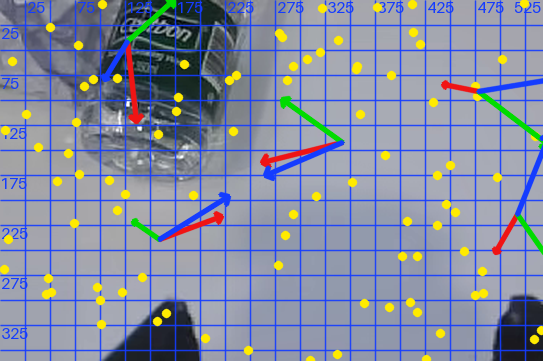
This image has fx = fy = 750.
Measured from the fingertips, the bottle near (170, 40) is 25.8cm away.
